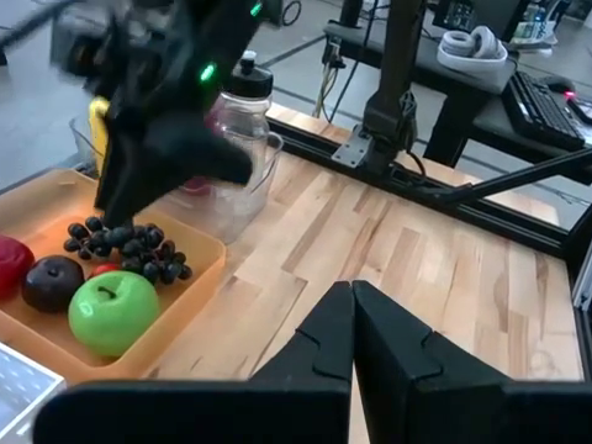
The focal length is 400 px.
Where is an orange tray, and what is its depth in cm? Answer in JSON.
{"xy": [31, 213], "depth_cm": 49.2}
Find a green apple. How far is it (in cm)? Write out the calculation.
Position in the image: (112, 310)
Edges: (85, 282), (139, 336)
Span in the image = √((139 − 85)² + (336 − 282)²) = 76 px
True span ≈ 7.2 cm
Distance = focal length × true span ÷ span in the image = 400 × 7.2 ÷ 76 = 37.9 cm
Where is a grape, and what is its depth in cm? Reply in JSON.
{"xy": [72, 246], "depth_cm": 46.9}
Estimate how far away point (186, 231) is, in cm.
46.6
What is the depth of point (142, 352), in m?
0.361
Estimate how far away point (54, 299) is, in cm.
39.4
